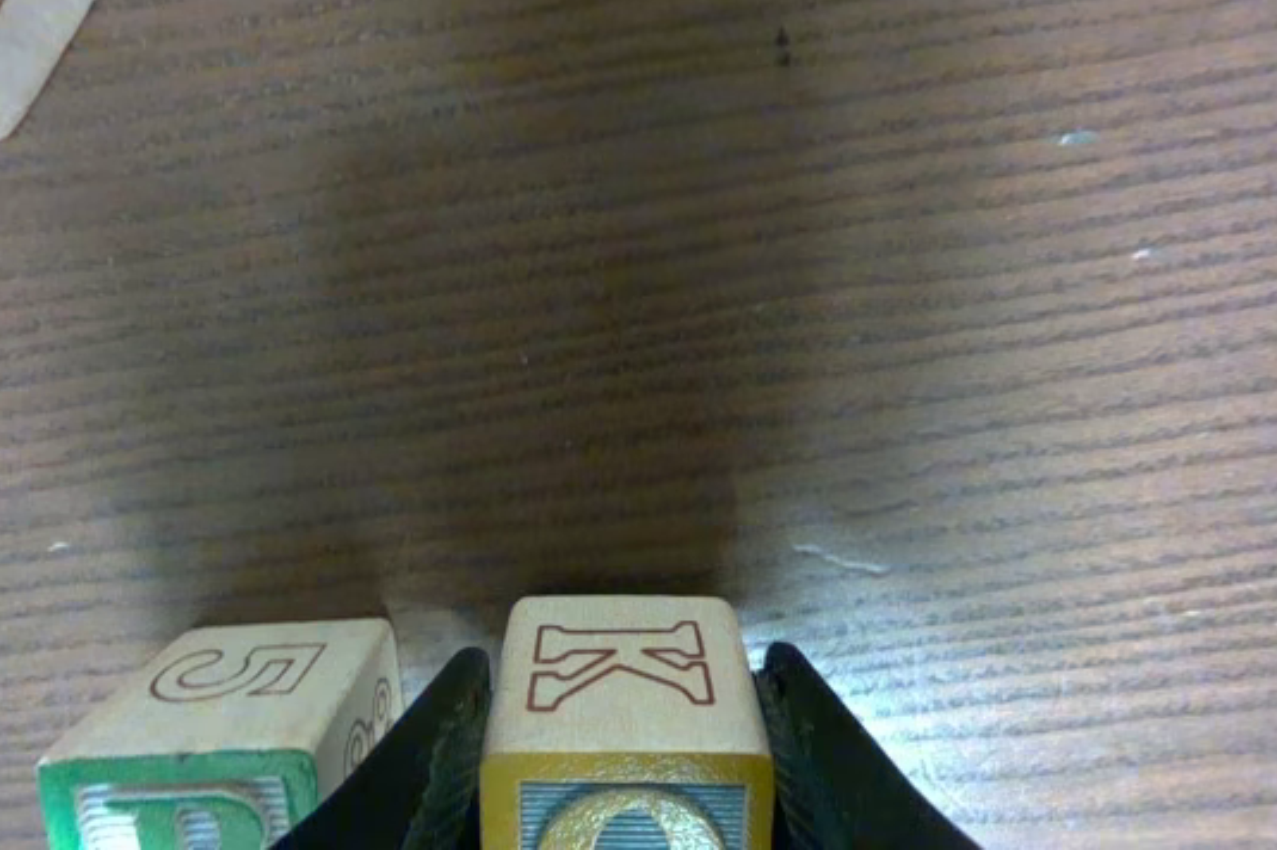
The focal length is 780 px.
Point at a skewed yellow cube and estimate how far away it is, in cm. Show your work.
Position in the image: (628, 765)
Endpoints: (490, 723), (760, 723)
Size in pixels = 760 - 490 = 270 px
True size ~ 2.7 cm
Distance = focal length * true size / size in pixels = 780 * 2.7 / 270 = 7.8 cm
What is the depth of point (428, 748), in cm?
7.2
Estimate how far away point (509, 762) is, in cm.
7.4
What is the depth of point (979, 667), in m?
0.111
